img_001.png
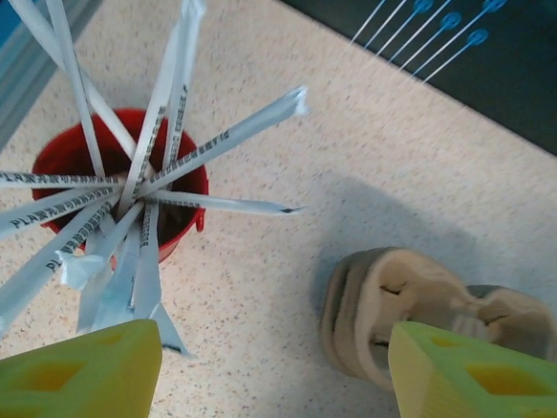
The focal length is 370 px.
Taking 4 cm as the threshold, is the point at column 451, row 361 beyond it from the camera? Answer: Yes
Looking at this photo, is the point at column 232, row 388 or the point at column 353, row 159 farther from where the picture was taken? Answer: The point at column 353, row 159
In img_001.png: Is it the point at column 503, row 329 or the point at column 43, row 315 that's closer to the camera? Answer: The point at column 43, row 315
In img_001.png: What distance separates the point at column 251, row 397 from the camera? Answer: 32.3 cm
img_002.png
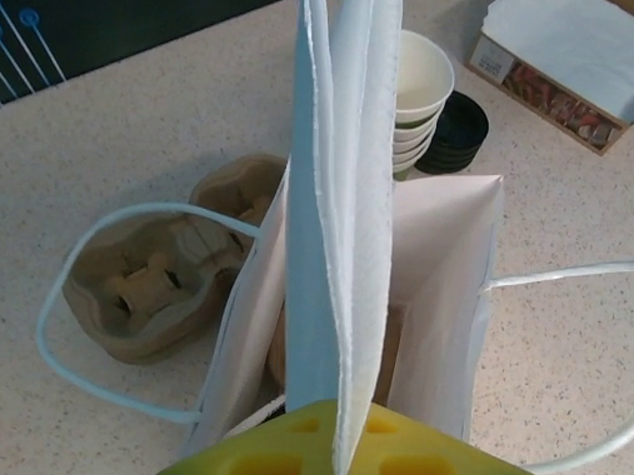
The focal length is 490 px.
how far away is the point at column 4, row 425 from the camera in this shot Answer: 41.9 cm
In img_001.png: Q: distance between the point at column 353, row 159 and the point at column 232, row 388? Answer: 26.3 cm
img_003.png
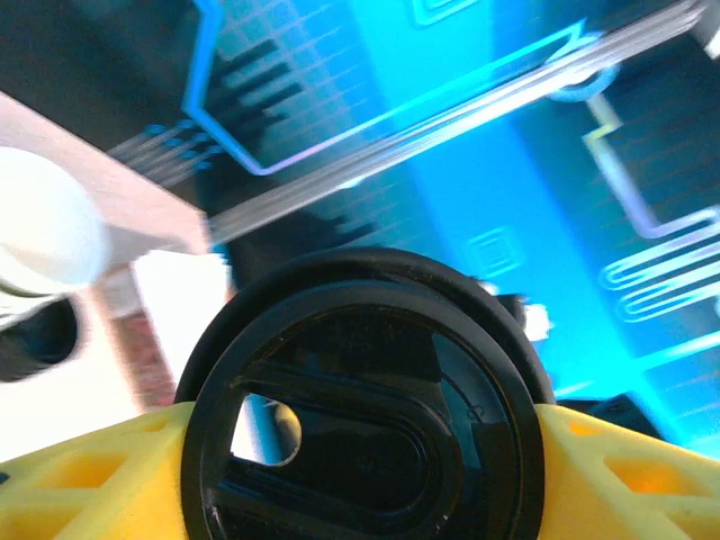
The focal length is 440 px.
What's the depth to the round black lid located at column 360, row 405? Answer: 8.1 cm
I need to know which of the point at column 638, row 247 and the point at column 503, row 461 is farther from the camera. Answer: The point at column 638, row 247
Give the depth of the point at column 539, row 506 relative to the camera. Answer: 8.0 cm
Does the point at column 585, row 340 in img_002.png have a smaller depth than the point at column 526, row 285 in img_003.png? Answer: Yes
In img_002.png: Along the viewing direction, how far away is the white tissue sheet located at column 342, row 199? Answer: 7.6 cm
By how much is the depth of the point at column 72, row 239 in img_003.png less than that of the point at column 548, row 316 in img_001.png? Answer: 5.7 cm
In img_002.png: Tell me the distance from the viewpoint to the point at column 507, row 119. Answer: 59.5 cm
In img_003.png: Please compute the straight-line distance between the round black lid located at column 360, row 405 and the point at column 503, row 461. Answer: 2.8 cm
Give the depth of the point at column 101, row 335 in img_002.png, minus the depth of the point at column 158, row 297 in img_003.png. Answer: -19.1 cm
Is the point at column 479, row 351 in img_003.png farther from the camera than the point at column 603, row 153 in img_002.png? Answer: No
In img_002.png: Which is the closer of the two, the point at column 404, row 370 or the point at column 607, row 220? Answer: The point at column 404, row 370
